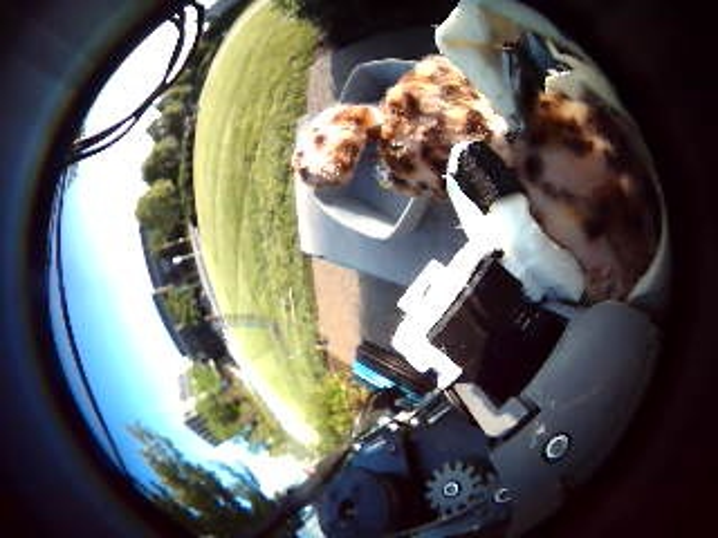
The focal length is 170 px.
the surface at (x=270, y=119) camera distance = 1.44 meters
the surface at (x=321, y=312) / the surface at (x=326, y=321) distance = 0.12 meters
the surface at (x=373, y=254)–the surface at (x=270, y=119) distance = 2.16 meters
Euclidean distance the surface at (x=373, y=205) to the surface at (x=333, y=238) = 0.23 meters
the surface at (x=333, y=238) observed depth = 0.64 meters
